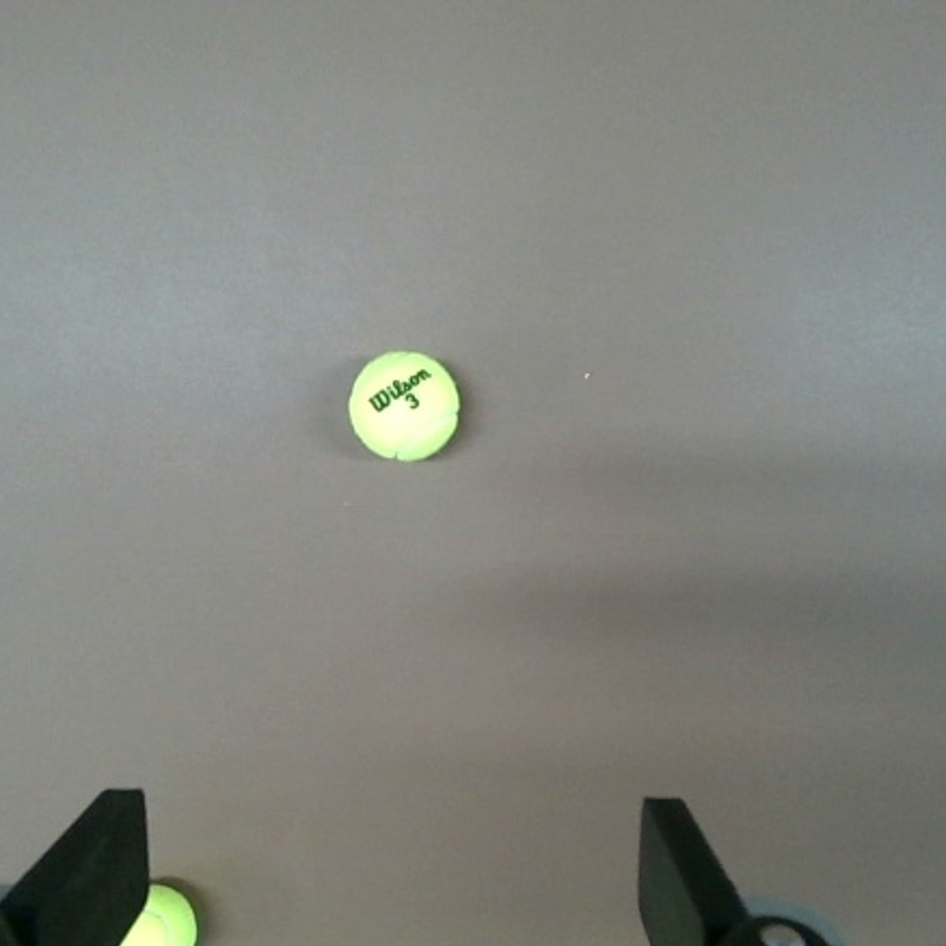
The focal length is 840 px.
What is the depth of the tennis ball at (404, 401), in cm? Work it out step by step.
Actual span ~ 6.6 cm
Edges: (404, 353), (404, 461)
Span in pixels = 461 - 353 = 108 px
Distance from the camera = focal length * actual span / span in pixels = 840 * 6.6 / 108 = 51.3 cm
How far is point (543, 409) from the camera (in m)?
0.567
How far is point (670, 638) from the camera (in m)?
0.594
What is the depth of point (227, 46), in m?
0.529
